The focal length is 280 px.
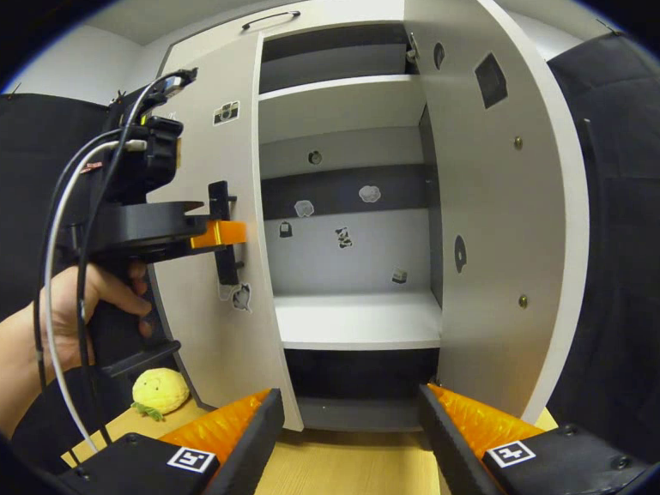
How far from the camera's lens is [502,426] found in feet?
0.24

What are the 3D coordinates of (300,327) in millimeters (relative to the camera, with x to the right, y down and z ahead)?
(-55, 165, 483)

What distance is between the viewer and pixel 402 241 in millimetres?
657

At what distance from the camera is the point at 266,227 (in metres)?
0.72

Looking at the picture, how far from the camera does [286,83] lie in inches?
22.51

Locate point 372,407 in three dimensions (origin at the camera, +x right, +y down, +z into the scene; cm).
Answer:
(8.4, 36.8, 46.8)

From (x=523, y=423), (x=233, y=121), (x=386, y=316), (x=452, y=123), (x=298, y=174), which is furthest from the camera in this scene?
(x=298, y=174)

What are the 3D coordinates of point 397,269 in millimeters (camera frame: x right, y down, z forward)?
(169, 62, 669)

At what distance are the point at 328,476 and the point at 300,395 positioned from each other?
227mm

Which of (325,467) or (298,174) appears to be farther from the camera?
(298,174)

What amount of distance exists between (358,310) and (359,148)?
0.44 metres

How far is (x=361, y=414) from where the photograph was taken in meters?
0.45

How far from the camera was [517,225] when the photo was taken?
0.13 m

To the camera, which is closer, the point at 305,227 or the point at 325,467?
the point at 325,467

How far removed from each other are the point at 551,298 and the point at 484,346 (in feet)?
0.37

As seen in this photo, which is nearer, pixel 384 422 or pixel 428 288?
pixel 384 422

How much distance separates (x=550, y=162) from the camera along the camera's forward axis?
8.9cm

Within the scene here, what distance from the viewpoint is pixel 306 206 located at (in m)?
0.69

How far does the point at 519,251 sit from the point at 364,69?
26.84 inches

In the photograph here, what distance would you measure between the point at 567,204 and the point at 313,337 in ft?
1.40

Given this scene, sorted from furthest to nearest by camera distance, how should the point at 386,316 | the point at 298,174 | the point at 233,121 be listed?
the point at 298,174, the point at 386,316, the point at 233,121

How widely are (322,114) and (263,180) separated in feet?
0.87

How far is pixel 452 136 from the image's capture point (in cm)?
24.6
